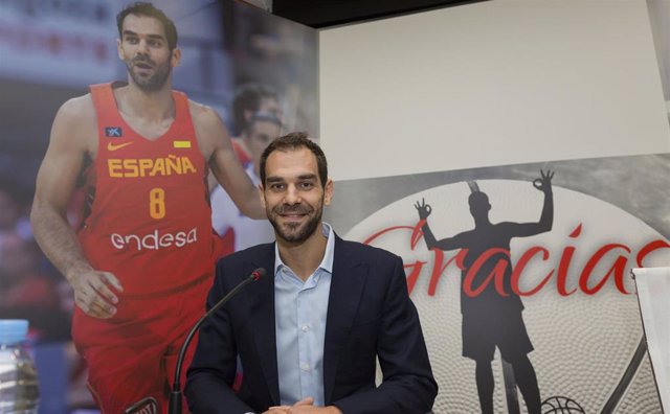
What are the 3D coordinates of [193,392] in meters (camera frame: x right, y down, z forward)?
(-0.42, 0.55, 1.78)

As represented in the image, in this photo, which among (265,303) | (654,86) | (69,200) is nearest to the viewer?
(265,303)

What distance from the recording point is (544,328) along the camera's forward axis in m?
2.67

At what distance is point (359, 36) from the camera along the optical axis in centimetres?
331

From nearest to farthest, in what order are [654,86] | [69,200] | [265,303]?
[265,303], [69,200], [654,86]

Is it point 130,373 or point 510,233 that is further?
point 510,233

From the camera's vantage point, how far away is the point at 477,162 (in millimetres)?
2918

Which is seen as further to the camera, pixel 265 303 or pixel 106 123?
pixel 106 123

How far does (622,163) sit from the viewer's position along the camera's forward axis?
2.66 meters

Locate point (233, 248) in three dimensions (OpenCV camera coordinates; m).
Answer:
(-0.47, 0.19, 2.79)

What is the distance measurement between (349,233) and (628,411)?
1.49 metres

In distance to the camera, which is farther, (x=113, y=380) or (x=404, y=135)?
(x=404, y=135)

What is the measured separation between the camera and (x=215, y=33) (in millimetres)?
2852

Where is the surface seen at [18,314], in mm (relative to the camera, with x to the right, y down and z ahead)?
(-1069, 362, 2023)

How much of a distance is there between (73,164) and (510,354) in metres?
2.01

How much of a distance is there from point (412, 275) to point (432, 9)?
141 centimetres

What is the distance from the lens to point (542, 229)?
2.75m

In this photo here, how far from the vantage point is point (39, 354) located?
6.76 ft

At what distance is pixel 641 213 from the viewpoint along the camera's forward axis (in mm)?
2602

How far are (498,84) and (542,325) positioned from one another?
1174 millimetres

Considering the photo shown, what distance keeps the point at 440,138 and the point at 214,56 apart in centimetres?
118

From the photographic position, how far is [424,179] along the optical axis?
9.87ft

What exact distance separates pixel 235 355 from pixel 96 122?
112 cm
